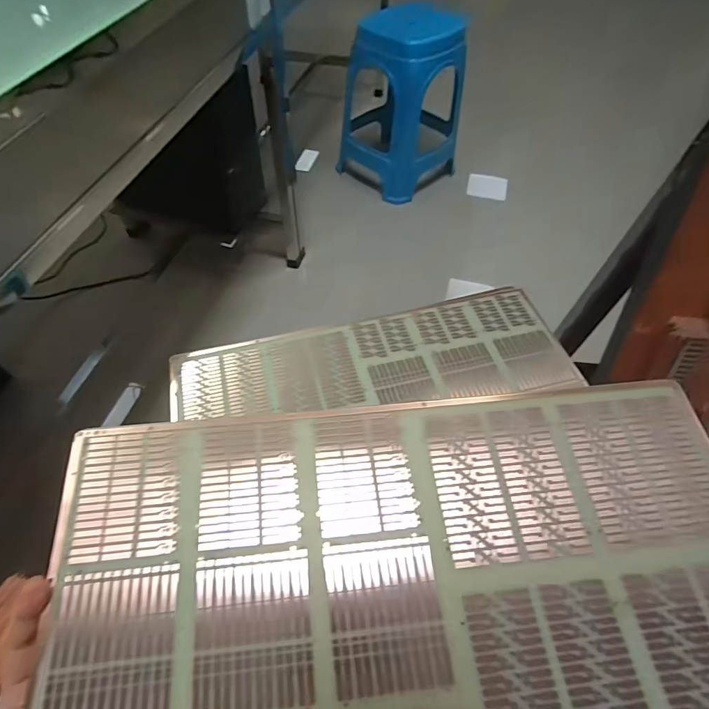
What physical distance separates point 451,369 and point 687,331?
1.085ft

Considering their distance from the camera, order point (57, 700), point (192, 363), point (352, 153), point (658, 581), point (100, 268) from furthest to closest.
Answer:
point (352, 153), point (100, 268), point (192, 363), point (658, 581), point (57, 700)

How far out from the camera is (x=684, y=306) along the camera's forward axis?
562mm

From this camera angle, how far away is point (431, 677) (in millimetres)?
225

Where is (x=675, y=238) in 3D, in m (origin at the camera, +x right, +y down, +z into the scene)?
(0.393, -0.139, 0.543)

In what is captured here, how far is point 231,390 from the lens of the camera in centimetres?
46.2

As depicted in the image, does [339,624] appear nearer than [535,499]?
Yes

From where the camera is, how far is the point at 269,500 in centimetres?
27.1

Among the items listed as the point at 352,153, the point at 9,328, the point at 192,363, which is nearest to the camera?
the point at 192,363

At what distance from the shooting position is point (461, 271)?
2.410m

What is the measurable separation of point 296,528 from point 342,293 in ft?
3.789

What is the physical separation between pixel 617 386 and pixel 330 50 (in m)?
2.082

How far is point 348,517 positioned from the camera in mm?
269

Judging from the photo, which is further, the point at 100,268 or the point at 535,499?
the point at 100,268

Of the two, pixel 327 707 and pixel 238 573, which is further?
pixel 238 573

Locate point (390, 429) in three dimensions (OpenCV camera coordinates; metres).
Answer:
(0.026, 0.056, 0.302)

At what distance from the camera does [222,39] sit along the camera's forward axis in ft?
2.406

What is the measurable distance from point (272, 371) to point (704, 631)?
412 mm

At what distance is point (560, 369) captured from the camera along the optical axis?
49.1 cm

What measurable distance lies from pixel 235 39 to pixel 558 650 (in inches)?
37.83

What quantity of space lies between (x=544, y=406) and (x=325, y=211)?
201.9cm

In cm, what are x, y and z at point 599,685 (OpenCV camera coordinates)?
(13.9, 18.9, 23.0)

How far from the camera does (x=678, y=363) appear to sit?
0.555 metres
